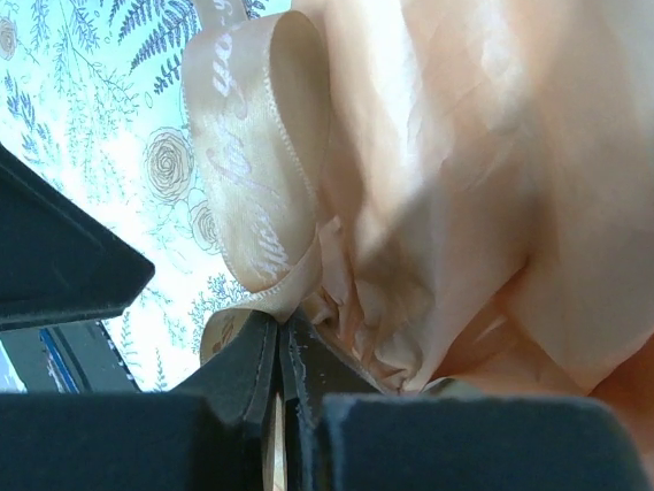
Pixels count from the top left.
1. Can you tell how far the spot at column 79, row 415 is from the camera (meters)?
0.031
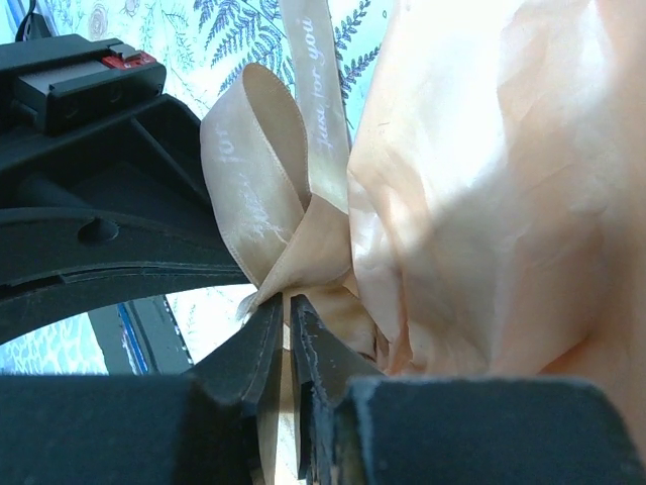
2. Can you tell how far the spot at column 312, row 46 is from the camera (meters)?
0.205
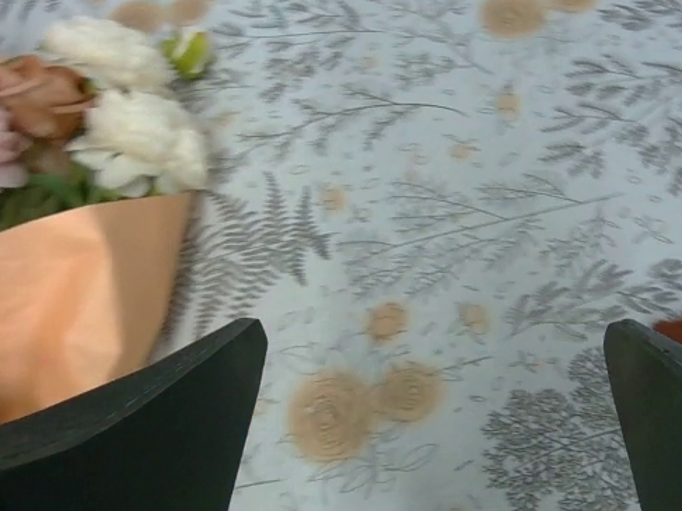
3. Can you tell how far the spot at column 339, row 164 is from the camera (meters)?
0.360
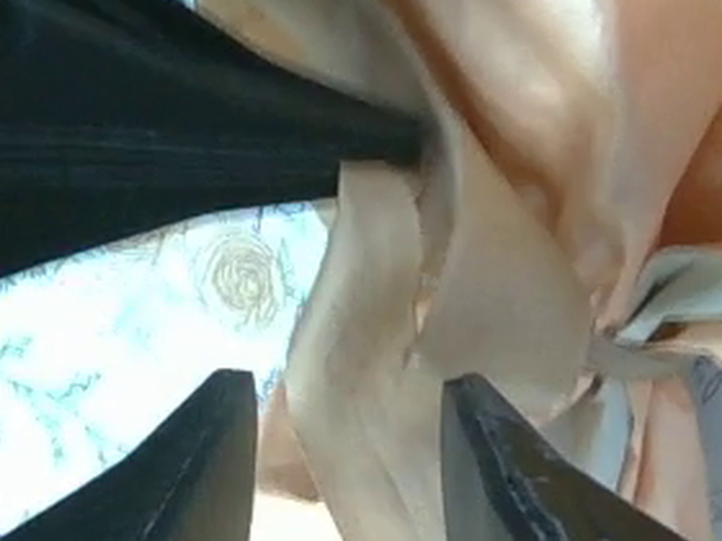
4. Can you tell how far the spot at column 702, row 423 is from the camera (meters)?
0.222
